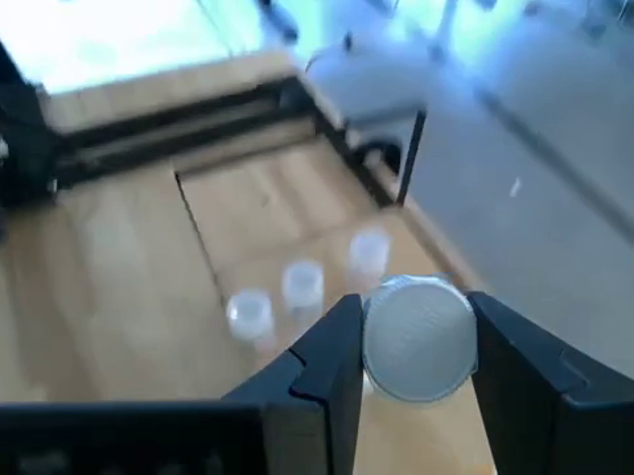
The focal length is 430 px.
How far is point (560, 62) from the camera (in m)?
2.42
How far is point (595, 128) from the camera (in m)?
2.10
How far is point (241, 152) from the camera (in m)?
0.55
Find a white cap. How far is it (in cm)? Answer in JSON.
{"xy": [419, 329], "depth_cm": 9.1}
